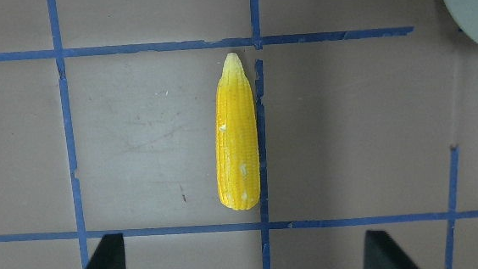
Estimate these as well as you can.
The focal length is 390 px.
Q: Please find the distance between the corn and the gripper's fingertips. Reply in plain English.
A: Something like 28.3 centimeters.
